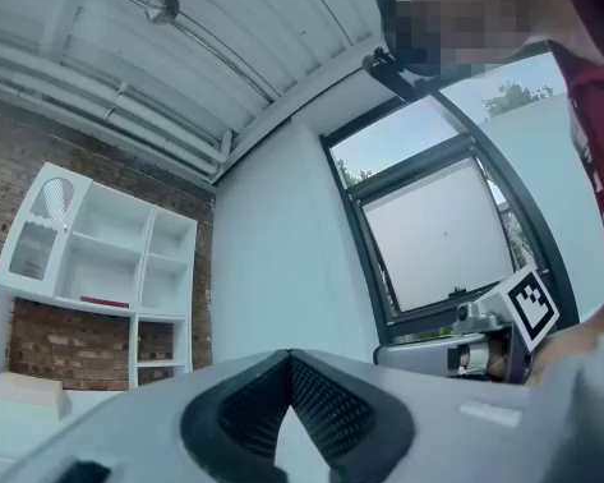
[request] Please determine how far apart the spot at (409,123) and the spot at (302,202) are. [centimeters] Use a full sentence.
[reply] Measured point to point, the spot at (409,123) and the spot at (302,202) are 105.0cm apart.
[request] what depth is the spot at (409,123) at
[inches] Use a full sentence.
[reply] The distance from the camera to the spot at (409,123) is 50.2in.
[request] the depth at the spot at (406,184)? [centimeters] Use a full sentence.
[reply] Seen from the camera, the spot at (406,184) lies at a depth of 116.0cm.
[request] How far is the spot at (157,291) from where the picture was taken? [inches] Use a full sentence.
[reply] Measured from the camera, the spot at (157,291) is 40.5in away.
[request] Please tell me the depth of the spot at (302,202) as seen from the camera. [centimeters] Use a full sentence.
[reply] Relative to the camera, the spot at (302,202) sits at a depth of 119.9cm.
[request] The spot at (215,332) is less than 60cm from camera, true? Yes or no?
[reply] no
